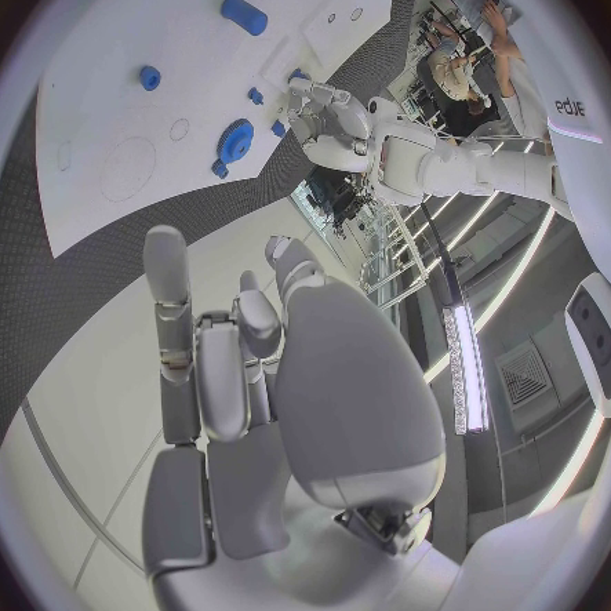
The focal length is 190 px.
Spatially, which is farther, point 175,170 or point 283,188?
point 283,188

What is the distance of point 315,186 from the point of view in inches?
70.78

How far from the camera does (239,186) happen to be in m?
0.38

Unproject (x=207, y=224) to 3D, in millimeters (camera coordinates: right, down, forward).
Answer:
(-232, -156, 391)

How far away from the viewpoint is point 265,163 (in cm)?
38.3

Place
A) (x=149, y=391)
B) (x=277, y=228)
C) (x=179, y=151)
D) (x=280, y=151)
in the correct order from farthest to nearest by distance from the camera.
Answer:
1. (x=277, y=228)
2. (x=149, y=391)
3. (x=280, y=151)
4. (x=179, y=151)

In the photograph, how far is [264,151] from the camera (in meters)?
0.33

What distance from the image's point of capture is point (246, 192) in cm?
43.7

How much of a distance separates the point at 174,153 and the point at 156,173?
0.03 meters

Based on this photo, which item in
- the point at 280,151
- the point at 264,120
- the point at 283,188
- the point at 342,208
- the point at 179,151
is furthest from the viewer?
the point at 342,208

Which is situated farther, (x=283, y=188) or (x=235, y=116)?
(x=283, y=188)

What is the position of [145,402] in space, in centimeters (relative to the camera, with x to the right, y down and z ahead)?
(-94.0, 45.3, 79.6)

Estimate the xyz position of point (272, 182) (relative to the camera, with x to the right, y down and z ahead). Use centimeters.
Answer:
(-10.1, -30.5, 52.5)

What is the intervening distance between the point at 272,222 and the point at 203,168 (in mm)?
1158

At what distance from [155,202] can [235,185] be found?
201 mm

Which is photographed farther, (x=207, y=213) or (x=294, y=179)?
(x=294, y=179)

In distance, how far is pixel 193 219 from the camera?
1.065 feet

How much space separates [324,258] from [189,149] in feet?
4.45

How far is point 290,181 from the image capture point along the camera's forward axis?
2.124 feet

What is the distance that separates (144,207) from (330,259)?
142.8 cm

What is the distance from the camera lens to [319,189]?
5.955 feet

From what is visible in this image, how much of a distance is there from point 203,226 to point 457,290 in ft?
2.77

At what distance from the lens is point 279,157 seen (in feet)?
1.36
